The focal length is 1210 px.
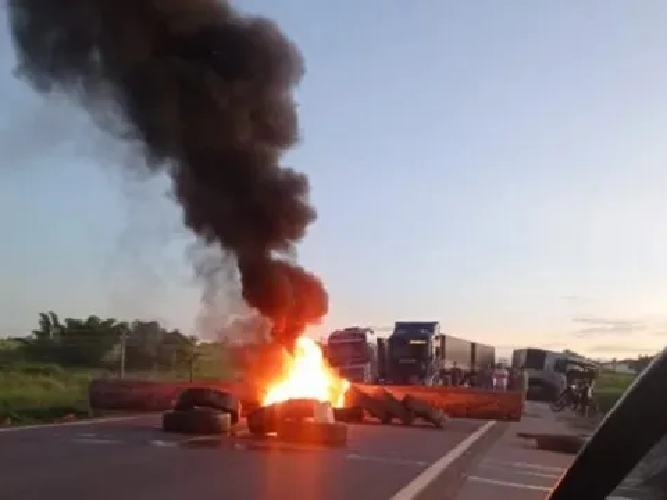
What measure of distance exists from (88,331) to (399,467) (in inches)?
2138

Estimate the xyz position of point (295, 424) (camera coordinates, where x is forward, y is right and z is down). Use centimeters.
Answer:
(2392, -76, 345)

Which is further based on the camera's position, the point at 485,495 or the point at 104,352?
the point at 104,352

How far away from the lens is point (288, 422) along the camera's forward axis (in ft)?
79.1

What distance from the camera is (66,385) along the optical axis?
44.7 metres

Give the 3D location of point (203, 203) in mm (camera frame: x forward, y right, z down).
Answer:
(31717, -3402, -1219)

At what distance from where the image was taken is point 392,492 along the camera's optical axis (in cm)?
1485

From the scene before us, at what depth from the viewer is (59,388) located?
42437 millimetres

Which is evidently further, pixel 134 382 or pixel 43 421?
pixel 134 382

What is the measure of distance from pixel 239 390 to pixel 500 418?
8.49 meters

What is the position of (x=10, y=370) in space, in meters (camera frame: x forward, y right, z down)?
(51.96, -13.83, 5.15)

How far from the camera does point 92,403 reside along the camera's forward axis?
35436 millimetres

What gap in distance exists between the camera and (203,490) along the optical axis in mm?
14130

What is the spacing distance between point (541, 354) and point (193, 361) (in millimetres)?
22747

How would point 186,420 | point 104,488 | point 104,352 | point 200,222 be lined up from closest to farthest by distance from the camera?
point 104,488 < point 186,420 < point 200,222 < point 104,352

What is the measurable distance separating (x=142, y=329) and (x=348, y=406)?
24111mm

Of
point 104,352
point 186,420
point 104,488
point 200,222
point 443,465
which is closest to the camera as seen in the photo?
point 104,488

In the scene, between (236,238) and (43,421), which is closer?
(43,421)

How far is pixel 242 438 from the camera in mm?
24322

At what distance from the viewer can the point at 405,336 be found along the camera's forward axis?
51809 mm

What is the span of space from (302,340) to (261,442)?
1112 cm

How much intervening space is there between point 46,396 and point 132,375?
57.4 ft

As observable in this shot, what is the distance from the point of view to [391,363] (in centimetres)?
5163
